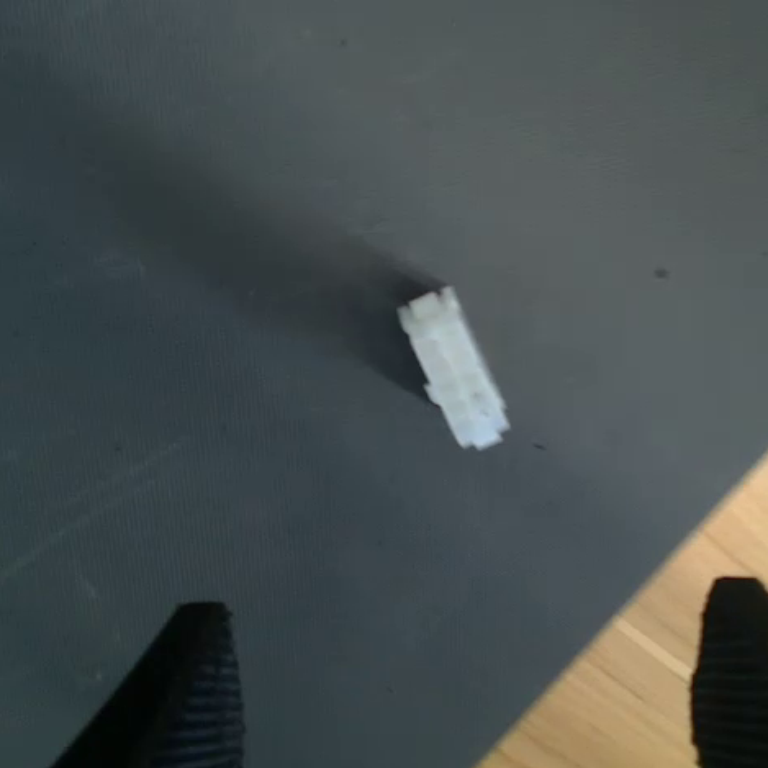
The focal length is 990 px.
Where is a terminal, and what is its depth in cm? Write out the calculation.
Position in the image: (456, 369)
Opposite edges: (420, 296), (487, 445)
Size in the image = sqrt((487 - 420)^2 + (445 - 296)^2) = 163 px
Actual size ≈ 3.1 cm
Depth = focal length * actual size / size in the image = 990 * 3.1 / 163 = 18.8 cm
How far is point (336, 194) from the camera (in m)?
0.193
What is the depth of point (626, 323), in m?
0.206
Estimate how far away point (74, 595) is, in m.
0.214
